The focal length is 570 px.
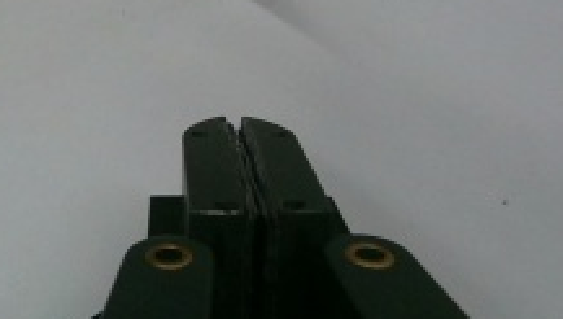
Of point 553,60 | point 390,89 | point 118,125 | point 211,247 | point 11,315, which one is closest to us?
point 211,247

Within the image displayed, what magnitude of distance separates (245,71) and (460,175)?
2.55 inches

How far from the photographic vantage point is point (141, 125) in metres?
0.146

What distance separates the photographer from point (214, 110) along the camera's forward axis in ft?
0.503

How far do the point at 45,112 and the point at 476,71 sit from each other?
128 millimetres

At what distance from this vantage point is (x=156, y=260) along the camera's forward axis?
2.82 inches

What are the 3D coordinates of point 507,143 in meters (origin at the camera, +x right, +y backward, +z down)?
(0.062, -0.171, -0.005)

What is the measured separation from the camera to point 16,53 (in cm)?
14.7

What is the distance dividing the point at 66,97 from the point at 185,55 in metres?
0.036

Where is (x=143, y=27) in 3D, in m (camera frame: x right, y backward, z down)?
(-0.041, -0.161, -0.039)

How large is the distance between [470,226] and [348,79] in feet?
0.168

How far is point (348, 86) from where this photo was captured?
16.8 cm

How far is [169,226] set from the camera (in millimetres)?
86

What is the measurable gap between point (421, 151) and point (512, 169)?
0.083ft

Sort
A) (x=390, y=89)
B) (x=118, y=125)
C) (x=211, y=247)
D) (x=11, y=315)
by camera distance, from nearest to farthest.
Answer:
1. (x=211, y=247)
2. (x=11, y=315)
3. (x=118, y=125)
4. (x=390, y=89)

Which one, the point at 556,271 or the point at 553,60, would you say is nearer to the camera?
the point at 556,271

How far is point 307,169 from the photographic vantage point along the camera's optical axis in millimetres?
89

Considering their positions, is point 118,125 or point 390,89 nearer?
point 118,125

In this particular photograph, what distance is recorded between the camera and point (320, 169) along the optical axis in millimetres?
152

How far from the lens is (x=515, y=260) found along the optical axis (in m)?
0.153

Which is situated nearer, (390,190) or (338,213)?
(338,213)

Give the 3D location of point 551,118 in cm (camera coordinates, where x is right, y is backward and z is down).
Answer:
(7.7, -18.0, -1.3)
